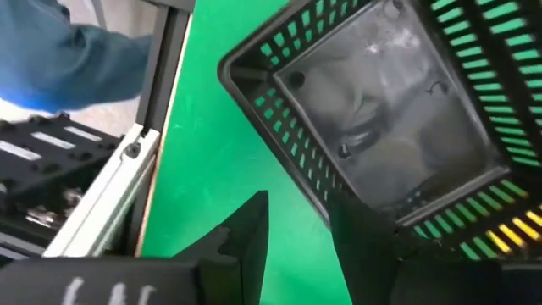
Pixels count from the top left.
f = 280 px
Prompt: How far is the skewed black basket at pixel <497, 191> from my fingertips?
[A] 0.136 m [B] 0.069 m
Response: A

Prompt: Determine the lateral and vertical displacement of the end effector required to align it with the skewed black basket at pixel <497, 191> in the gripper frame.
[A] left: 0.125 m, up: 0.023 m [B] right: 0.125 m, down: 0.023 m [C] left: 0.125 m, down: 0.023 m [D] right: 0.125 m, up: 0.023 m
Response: B

